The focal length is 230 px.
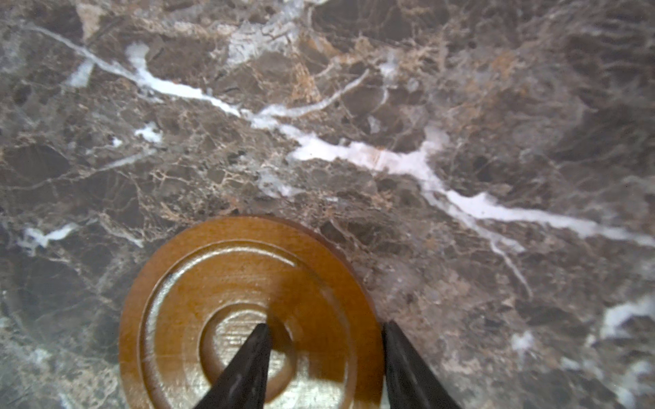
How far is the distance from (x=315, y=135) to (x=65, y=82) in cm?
11.8

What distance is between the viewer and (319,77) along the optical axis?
0.10m

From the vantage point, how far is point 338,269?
8.8 cm

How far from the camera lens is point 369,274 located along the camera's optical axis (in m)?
0.10

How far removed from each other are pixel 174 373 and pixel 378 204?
0.352 feet

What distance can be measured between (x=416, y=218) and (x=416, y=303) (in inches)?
1.30

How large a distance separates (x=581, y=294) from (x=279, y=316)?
0.12 m

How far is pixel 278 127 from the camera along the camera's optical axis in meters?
0.10

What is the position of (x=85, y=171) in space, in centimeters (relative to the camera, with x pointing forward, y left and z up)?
(10.7, 11.1, 1.4)

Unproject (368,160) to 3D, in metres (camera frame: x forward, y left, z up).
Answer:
(0.096, -0.018, 0.017)

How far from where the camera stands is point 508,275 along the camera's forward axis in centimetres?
9.3

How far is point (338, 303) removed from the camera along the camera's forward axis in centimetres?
8.8

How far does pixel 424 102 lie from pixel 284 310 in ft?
0.32

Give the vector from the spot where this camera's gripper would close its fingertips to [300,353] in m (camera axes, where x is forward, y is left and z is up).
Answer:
(-0.002, 0.009, -0.005)

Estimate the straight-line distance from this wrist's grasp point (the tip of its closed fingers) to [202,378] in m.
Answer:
0.05

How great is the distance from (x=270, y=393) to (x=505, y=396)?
9.7cm

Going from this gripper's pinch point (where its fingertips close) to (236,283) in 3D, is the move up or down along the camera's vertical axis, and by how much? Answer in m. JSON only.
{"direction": "up", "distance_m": 0.021}

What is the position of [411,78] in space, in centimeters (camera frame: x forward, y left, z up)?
(9.3, -3.5, 4.7)

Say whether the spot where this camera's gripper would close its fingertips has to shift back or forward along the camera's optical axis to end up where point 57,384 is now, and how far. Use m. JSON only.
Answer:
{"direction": "forward", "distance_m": 0.018}

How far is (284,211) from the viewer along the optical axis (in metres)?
0.10

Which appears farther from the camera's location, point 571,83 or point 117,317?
point 117,317

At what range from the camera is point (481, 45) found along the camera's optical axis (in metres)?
0.09

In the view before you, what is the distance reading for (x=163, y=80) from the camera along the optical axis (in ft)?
0.33
